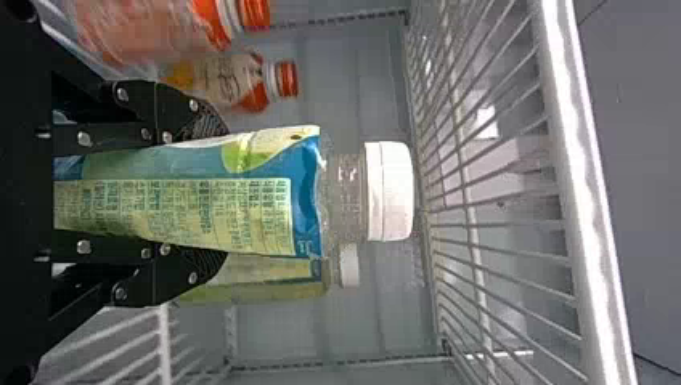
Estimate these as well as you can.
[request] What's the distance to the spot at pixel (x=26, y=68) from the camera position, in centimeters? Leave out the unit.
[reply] 8.3
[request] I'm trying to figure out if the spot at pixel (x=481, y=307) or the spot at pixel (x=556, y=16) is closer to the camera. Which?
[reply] spot at pixel (x=556, y=16)
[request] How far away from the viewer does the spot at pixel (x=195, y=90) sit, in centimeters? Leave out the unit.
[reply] 34.7
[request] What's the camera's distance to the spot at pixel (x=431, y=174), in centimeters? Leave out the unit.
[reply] 45.4
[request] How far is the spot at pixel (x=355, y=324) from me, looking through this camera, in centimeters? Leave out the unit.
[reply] 48.6
